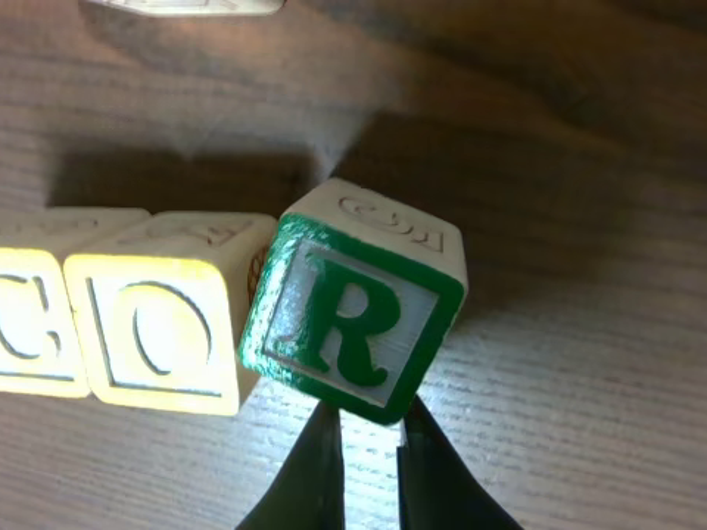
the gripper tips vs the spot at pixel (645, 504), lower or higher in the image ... Higher
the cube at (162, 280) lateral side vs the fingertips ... Left
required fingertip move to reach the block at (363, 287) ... 0.1 cm to the right; 3.8 cm up; 0.8 cm back
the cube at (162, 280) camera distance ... 7.9 cm
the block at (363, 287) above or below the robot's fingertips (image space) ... Above
